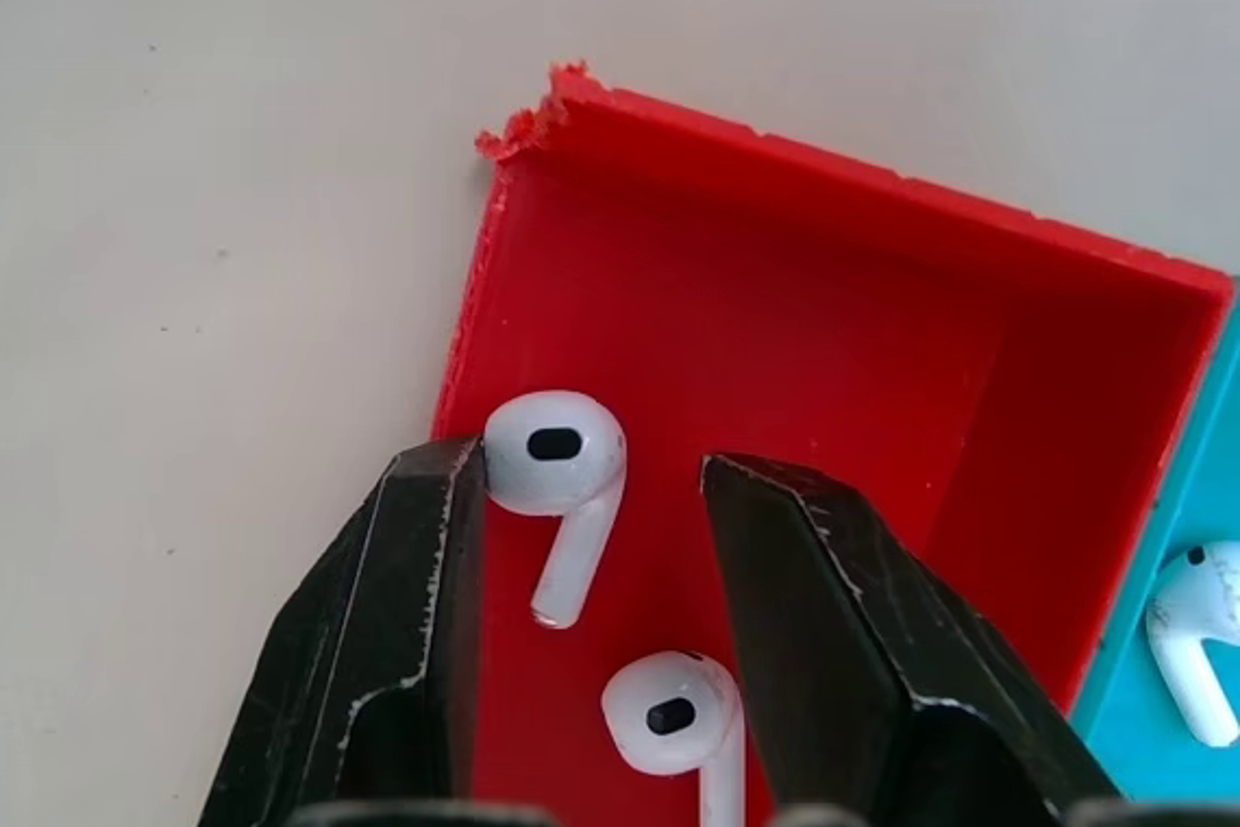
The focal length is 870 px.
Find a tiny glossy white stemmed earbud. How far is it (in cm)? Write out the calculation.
Location: (1193, 610)
Edges: (1193, 547), (1193, 732)
Apparent size = 732 - 547 = 185 px
Physical size: about 2.6 cm
Distance = focal length * physical size / apparent size = 870 * 2.6 / 185 = 12.2 cm
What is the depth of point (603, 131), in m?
0.08
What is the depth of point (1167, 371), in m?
0.09
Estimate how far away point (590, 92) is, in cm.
7.5
